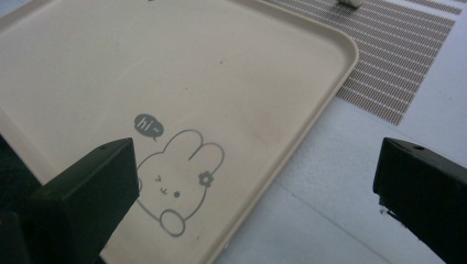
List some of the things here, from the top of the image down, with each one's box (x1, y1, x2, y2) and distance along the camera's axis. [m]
1. beige plastic tray: [0, 0, 358, 264]; 0.218 m
2. brown woven placemat: [264, 0, 461, 124]; 0.233 m

